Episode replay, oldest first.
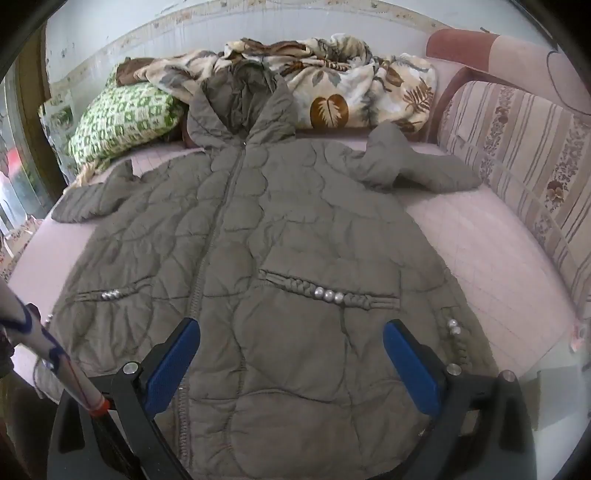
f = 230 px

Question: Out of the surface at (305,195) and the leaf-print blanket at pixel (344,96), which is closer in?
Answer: the surface at (305,195)

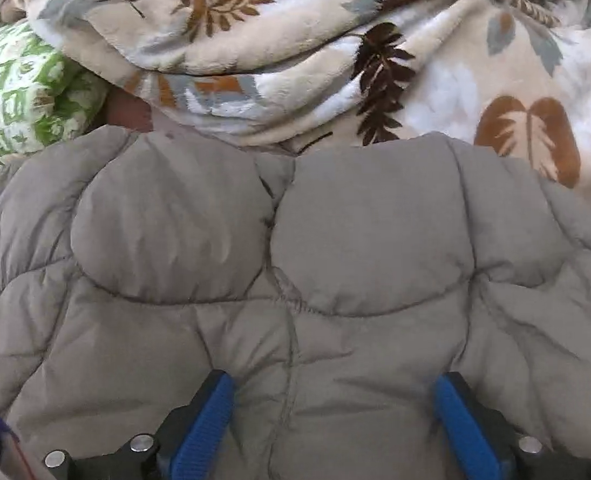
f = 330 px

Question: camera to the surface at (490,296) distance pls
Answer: 0.115 m

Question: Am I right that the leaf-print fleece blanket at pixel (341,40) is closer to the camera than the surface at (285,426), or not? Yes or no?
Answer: no

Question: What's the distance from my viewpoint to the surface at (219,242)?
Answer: 0.126 m

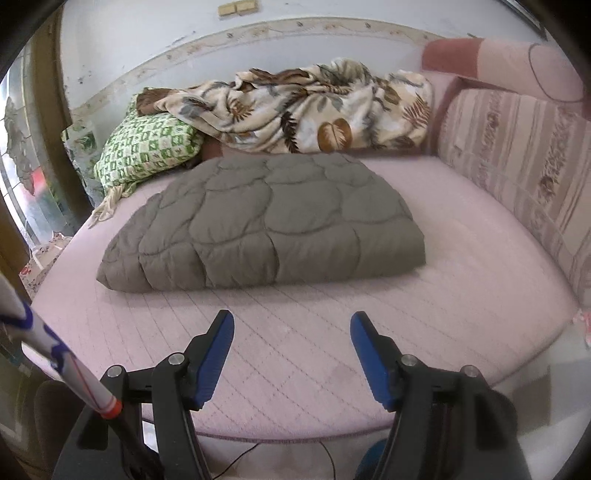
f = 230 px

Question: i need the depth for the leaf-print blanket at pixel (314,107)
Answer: 0.622 m

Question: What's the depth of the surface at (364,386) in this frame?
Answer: 0.202 m

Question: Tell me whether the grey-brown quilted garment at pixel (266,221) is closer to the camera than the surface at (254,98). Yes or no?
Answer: yes

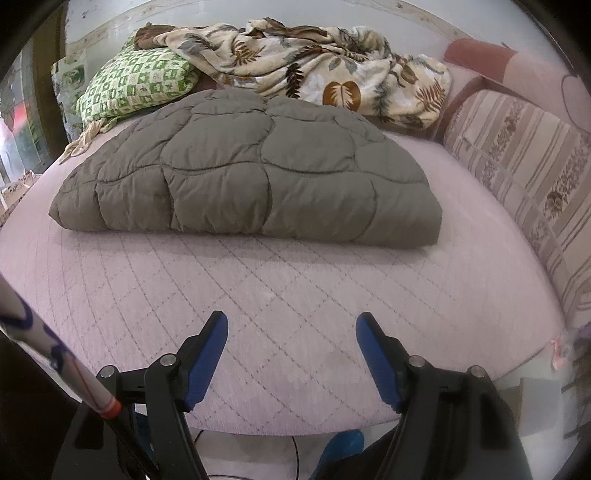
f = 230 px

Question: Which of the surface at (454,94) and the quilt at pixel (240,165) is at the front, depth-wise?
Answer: the quilt at pixel (240,165)

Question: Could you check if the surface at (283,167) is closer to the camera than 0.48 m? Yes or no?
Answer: yes

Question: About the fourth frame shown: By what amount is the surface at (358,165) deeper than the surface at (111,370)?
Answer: 0.152 m

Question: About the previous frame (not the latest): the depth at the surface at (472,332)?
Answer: 0.212 m

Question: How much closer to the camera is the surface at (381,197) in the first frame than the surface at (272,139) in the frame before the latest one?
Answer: 0.345 m

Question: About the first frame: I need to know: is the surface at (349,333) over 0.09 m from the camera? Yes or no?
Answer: yes

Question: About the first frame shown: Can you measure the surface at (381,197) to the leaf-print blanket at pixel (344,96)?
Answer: 0.427 m

